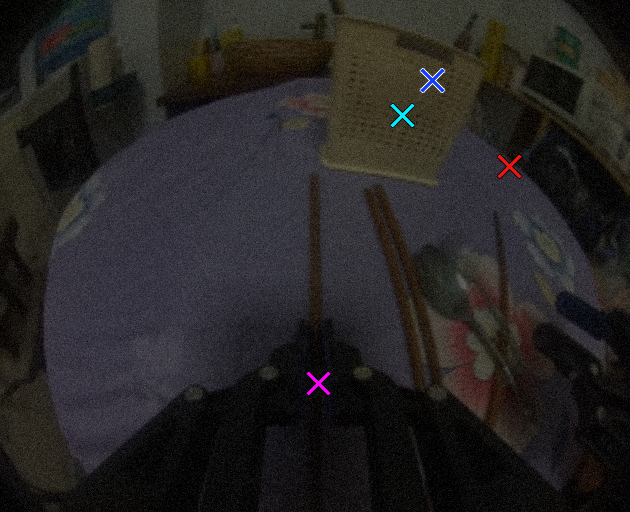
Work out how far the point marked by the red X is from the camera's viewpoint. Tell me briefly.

34.7 centimetres from the camera.

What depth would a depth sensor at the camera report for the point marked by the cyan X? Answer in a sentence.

It's roughly 17.7 centimetres from the lens.

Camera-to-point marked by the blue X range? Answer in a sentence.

That's 14.3 centimetres.

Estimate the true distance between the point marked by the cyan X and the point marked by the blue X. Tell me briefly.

Somewhere around 4.7 centimetres.

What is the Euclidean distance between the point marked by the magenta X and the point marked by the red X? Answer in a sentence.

That's roughly 53.1 centimetres.

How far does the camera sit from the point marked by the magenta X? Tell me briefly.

Approximately 11.2 centimetres.

